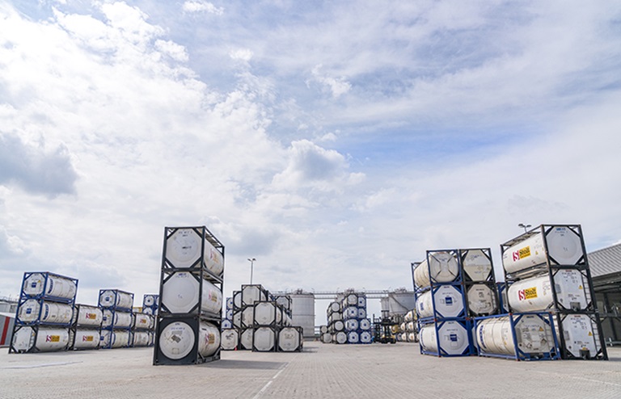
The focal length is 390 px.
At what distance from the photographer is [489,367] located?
14.4 meters

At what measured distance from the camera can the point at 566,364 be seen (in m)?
15.0

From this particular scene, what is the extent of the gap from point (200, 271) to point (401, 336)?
2077 inches

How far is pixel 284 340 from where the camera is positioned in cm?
3167

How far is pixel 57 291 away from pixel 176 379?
2445cm

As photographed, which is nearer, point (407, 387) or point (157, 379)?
point (407, 387)

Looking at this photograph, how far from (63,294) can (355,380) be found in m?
29.2

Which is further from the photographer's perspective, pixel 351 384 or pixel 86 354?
pixel 86 354

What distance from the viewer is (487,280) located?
22.7 meters

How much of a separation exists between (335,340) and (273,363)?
3899 centimetres

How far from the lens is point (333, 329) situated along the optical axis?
198 feet

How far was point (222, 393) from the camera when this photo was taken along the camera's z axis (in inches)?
358

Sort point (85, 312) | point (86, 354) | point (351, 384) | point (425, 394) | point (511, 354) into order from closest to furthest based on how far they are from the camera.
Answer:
point (425, 394) < point (351, 384) < point (511, 354) < point (86, 354) < point (85, 312)

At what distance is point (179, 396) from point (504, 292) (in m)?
19.1

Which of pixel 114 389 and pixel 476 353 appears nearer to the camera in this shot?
pixel 114 389

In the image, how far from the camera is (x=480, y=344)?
2012cm

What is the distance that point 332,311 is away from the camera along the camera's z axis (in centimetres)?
6172

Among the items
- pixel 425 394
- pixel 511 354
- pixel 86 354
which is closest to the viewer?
pixel 425 394

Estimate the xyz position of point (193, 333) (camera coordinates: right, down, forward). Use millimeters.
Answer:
(-5507, 6307, 18281)

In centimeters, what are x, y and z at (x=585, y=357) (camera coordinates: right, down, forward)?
(1208, 695, 1706)

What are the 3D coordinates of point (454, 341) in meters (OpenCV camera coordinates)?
(8.00, 7.87, 21.50)

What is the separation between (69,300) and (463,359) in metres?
30.7

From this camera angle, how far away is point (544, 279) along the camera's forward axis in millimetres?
18453
